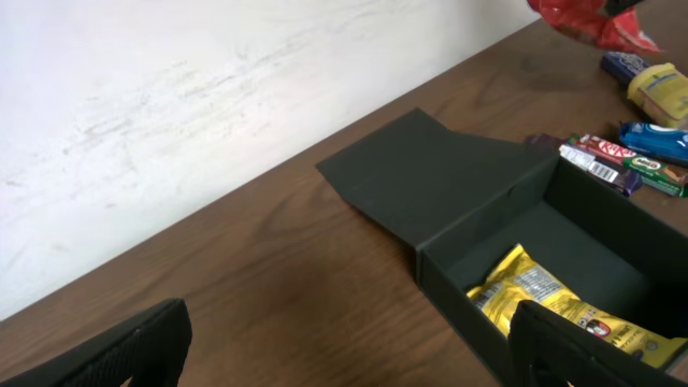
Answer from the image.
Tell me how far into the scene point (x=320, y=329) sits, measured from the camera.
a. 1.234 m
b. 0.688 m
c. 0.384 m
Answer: c.
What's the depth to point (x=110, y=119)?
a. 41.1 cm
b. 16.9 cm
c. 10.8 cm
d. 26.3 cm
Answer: a.
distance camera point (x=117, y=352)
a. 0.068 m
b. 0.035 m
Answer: a.
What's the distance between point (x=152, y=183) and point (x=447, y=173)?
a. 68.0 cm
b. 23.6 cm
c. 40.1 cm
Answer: c.
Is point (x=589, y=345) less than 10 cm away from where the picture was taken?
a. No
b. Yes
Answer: b.
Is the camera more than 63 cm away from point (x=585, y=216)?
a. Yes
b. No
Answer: b.
